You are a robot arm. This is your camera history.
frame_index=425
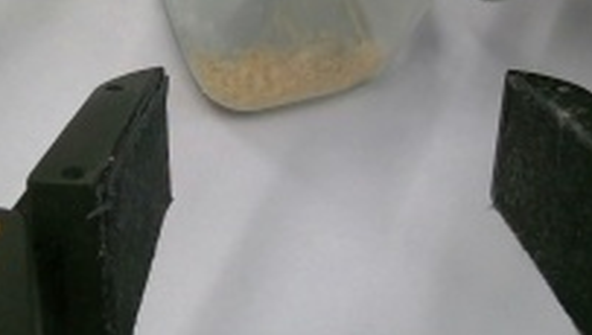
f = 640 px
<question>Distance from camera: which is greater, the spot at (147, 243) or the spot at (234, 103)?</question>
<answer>the spot at (234, 103)</answer>
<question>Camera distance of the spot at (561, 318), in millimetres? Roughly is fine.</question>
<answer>207 millimetres</answer>
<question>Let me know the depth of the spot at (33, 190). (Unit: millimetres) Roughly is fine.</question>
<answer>71 millimetres</answer>
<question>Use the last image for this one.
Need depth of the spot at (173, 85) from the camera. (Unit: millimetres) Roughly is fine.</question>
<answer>205 millimetres</answer>
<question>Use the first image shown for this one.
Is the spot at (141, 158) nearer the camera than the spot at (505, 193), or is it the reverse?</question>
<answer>the spot at (141, 158)</answer>
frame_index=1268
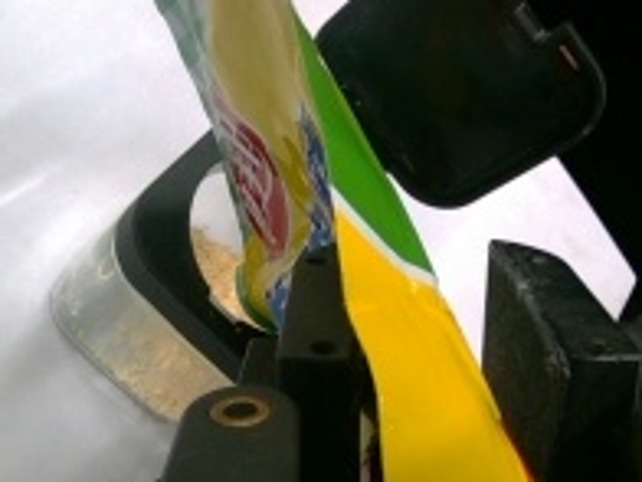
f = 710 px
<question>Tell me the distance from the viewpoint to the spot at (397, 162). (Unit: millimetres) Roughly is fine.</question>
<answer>239 millimetres</answer>
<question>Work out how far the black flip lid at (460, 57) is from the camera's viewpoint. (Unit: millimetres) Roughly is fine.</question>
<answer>211 millimetres</answer>
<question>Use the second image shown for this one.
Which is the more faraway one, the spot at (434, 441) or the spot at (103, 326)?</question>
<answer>the spot at (103, 326)</answer>
